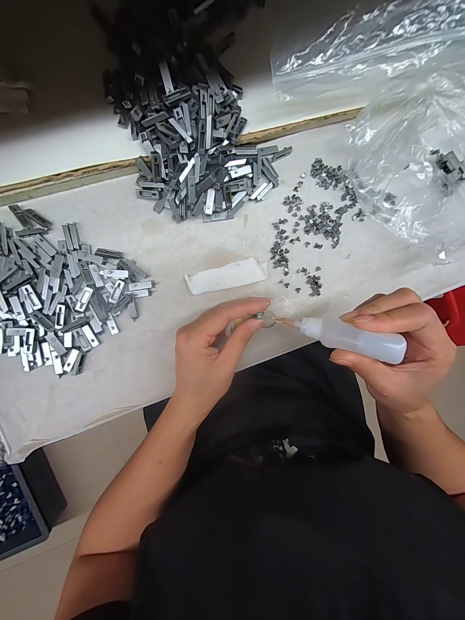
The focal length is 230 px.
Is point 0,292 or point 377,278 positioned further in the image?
point 377,278

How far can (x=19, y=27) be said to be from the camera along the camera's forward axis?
19.2cm

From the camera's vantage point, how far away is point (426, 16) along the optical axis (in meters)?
0.173

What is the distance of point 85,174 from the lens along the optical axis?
21.3cm

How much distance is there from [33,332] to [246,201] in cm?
24.9

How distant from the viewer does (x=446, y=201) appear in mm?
262

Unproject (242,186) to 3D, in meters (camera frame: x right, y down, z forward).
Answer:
(0.010, -0.126, 0.232)

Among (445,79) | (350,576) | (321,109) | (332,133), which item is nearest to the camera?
(350,576)

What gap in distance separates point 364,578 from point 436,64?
382 mm

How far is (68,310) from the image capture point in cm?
21.8

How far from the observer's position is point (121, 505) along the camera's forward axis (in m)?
0.229

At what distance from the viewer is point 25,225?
0.216m

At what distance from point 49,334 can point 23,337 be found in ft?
0.072

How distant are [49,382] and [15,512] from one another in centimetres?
109.1

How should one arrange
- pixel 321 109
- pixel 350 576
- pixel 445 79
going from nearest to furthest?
pixel 350 576 < pixel 445 79 < pixel 321 109

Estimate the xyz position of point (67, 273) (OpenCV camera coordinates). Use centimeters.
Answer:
(-16.1, -3.5, 22.0)

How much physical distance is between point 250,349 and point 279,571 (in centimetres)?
16.6

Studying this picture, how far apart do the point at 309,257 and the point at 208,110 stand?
169mm

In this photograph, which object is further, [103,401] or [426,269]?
[426,269]

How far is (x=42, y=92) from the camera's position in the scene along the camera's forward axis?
0.198m

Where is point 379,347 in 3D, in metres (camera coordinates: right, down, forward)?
(0.096, 0.025, 0.149)

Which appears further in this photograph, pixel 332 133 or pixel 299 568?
pixel 332 133

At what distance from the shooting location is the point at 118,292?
0.226 m
